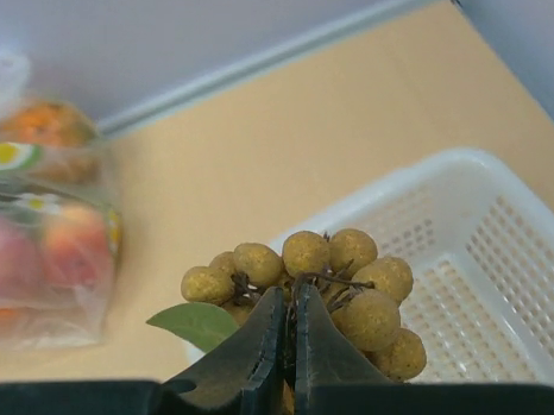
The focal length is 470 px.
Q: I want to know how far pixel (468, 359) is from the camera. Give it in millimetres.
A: 363 mm
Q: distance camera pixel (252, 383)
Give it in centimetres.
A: 7.5 cm
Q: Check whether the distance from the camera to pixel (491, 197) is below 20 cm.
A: nope
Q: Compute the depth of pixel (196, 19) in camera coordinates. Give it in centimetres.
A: 52.5 cm
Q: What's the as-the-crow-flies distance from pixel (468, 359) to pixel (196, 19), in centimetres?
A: 43.6 cm
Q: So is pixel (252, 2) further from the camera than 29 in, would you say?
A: nope
